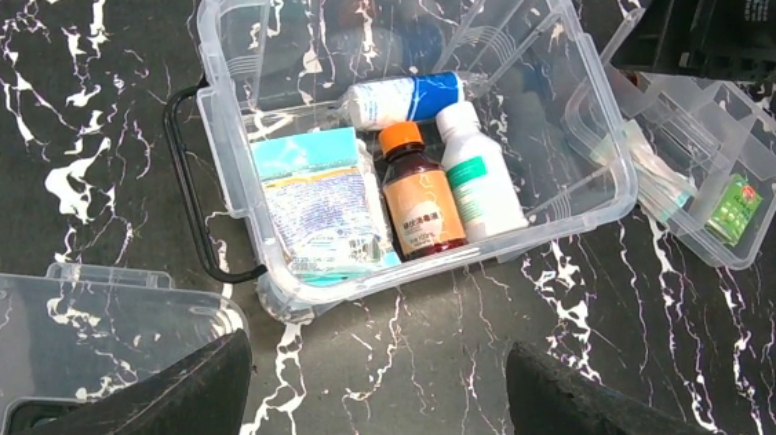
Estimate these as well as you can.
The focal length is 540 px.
(1) If a tracker's offset is estimated x minus true x (rightward positive), and it put the estimate on the green packet at x=732, y=209 when the truth was the blue-white roll, is the offset negative or positive?
Solution: positive
(2) Should a gripper that must stay clear of the green packet at x=732, y=209 avoid moving left from the orange-capped brown bottle at x=422, y=200, as seen by the camera?
Solution: no
(3) In pixel coordinates where y counts downward from the top row, which of the blue-white roll or the green packet at x=732, y=209 has the smaller y value?
Solution: the blue-white roll
(4) If this photo were flipped upside down, would the blue-white roll appear above the orange-capped brown bottle at x=422, y=200?
Solution: no
